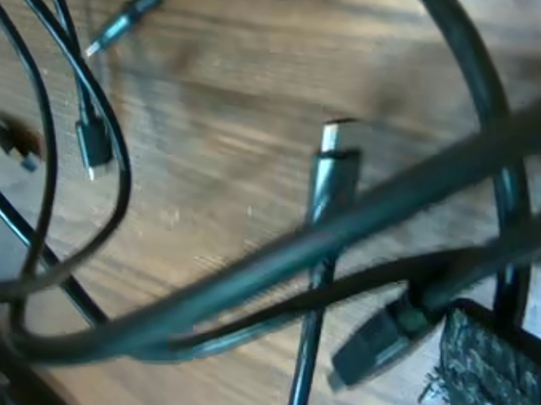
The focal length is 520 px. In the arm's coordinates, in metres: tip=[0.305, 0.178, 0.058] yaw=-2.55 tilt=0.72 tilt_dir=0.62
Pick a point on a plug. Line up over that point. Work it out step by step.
Plug: pixel (93, 133)
Spot straight below the gripper: (378, 181)
Offset right in the picture ~ -0.120 m
Offset up in the picture ~ -0.021 m (as if seen from straight overhead; perspective puts the point's pixel above the landing spot)
Picture right, in the arm's axes = (cos(yaw), sin(yaw)) = (cos(-2.55), sin(-2.55)) = (-0.830, -0.558)
Picture up, in the arm's axes = (-sin(yaw), cos(yaw)) = (0.558, -0.830)
Move = offset right * picture right + offset up * picture up = -0.120 * (-0.830, -0.558) + (-0.021) * (0.558, -0.830) = (0.088, 0.084) m
Goal = tip + move = (0.305, 0.178) + (0.088, 0.084) = (0.393, 0.262) m
Distance to move = sqrt(0.088**2 + 0.084**2) = 0.122 m
Lined up to begin with (within 0.02 m)? 0.122 >= 0.02, so no
